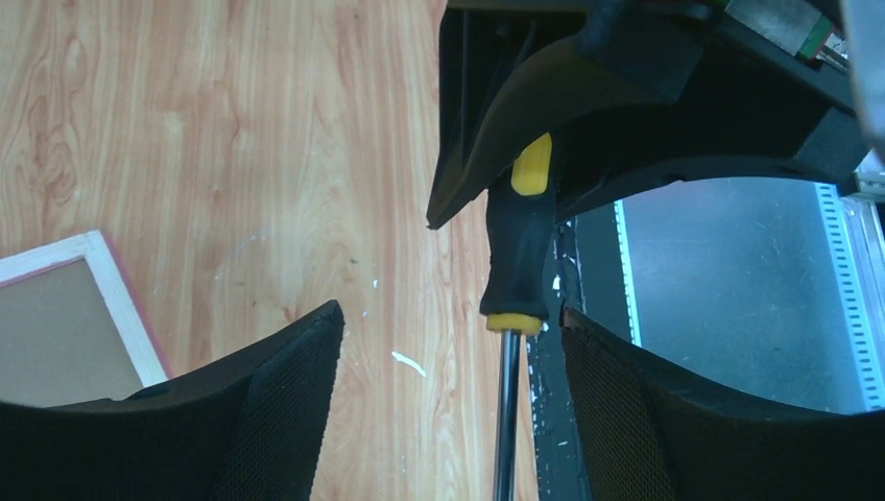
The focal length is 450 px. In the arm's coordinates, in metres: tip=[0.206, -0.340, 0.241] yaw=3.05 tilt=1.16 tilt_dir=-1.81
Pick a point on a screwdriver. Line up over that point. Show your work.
Screwdriver: pixel (521, 211)
Going straight down, the gripper lands at: (361, 347)
Offset right in the picture ~ 0.016 m
Offset up in the picture ~ 0.029 m
Picture right, in the arm's axes = (cos(yaw), sin(yaw)) = (cos(3.05), sin(3.05)) = (-0.996, 0.091)
Picture up, in the arm's axes = (-sin(yaw), cos(yaw)) = (-0.091, -0.996)
Move = offset right * picture right + offset up * picture up = 0.016 * (-0.996, 0.091) + 0.029 * (-0.091, -0.996) = (-0.019, -0.027) m
Target = tip + move = (0.206, -0.340) + (-0.019, -0.027) = (0.187, -0.367) m
Distance to move = sqrt((-0.019)**2 + (-0.027)**2) = 0.033 m
Already lined up (within 0.02 m)? 0.033 >= 0.02, so no
